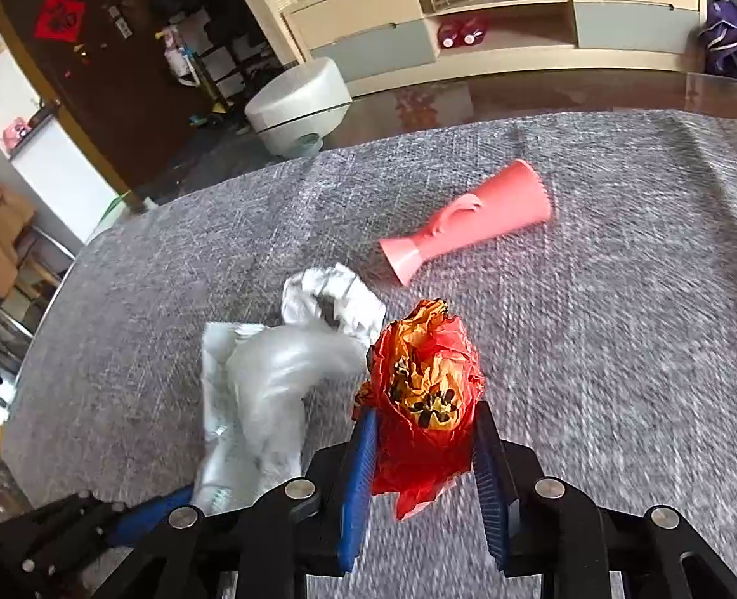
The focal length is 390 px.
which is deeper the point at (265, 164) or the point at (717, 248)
The point at (265, 164).

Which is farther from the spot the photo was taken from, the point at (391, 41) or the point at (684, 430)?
The point at (391, 41).

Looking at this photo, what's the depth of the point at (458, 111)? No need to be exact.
~328 mm.

